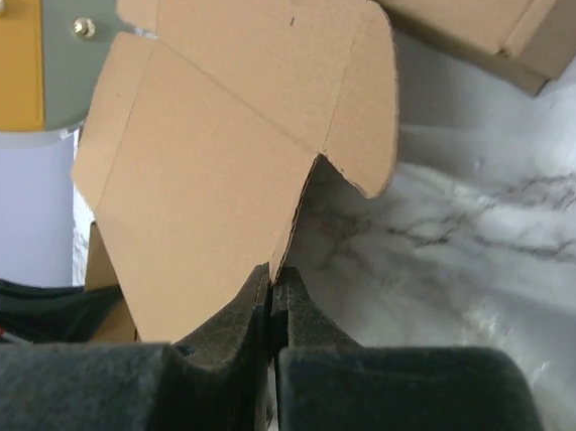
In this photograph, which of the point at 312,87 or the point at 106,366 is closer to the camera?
the point at 106,366

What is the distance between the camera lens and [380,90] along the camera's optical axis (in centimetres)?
13.5

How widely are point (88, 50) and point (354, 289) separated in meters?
0.406

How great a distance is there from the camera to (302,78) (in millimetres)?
165

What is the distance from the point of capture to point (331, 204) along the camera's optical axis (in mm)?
209

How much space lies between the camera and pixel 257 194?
0.185 metres

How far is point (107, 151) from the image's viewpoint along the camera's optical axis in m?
0.355

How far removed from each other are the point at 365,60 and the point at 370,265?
0.306 feet

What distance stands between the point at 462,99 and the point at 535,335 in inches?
3.51

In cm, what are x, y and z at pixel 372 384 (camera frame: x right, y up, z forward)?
(0.7, -1.4, 3.2)

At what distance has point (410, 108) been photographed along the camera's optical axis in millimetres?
169

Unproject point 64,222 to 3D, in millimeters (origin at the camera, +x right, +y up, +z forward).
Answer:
(-497, -15, 882)

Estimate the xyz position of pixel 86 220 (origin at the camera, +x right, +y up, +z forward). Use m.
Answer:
(-0.369, -0.009, 0.728)

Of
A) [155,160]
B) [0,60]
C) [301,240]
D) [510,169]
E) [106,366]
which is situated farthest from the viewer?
[0,60]

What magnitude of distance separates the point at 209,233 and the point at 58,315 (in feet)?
0.940

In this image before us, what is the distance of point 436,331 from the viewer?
162 millimetres

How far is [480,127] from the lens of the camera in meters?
0.145

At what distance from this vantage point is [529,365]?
0.133 meters

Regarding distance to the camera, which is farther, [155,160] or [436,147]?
[155,160]

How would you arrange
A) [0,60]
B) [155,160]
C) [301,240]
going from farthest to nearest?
[0,60] > [155,160] > [301,240]

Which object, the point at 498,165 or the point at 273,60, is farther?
the point at 273,60

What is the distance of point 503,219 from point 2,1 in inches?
18.40

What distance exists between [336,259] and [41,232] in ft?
2.845
